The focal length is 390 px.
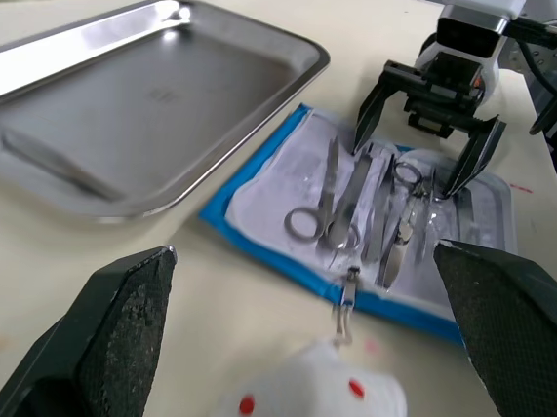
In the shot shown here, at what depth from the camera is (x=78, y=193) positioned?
23.5 cm

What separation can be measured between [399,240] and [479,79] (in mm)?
156

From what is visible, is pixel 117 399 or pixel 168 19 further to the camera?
pixel 168 19

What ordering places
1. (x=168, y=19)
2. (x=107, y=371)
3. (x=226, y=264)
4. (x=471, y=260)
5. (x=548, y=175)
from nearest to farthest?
(x=107, y=371)
(x=471, y=260)
(x=226, y=264)
(x=548, y=175)
(x=168, y=19)

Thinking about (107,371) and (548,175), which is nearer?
(107,371)

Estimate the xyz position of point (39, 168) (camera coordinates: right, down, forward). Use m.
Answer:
(-0.158, -0.027, 0.248)

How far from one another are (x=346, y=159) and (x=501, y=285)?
224 mm

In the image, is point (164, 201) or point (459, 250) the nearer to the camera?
point (459, 250)

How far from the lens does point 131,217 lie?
0.208 metres

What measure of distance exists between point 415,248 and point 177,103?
225mm

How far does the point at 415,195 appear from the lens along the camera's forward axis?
0.274 meters

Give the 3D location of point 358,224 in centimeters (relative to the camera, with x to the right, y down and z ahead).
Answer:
(5.1, 1.0, 24.6)

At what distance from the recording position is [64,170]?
0.249 meters

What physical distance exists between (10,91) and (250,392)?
315mm

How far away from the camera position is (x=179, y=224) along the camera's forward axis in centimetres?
23.2

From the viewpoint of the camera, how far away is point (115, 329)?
0.212 feet

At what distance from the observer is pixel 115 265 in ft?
0.259

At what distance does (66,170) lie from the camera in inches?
9.81

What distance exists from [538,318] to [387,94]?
284 millimetres

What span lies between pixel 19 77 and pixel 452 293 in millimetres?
358

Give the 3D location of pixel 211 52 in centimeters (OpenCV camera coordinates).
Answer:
(-7.2, -16.8, 41.1)

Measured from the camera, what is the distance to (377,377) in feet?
0.418

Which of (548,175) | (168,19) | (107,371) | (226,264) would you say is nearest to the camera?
(107,371)
